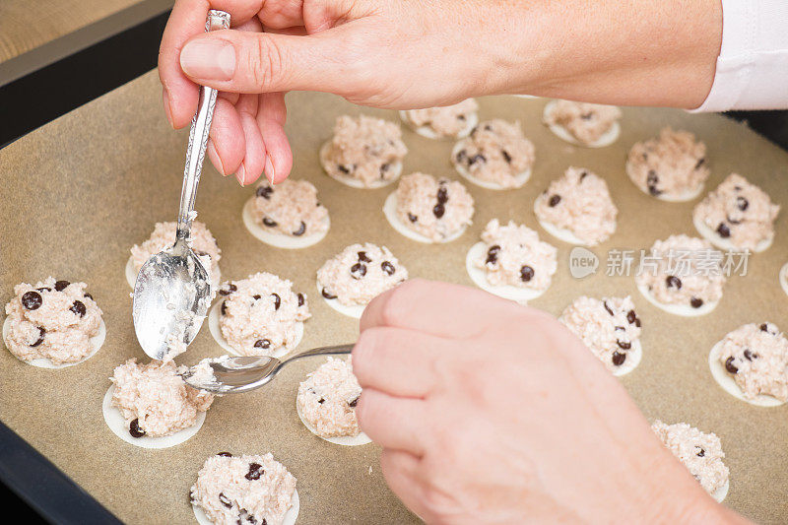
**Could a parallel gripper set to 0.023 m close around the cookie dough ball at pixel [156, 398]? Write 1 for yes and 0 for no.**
0

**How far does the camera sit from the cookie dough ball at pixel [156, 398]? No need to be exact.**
16 in

